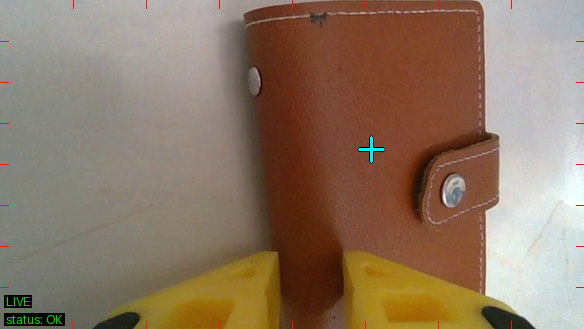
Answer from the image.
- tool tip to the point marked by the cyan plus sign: 33 mm
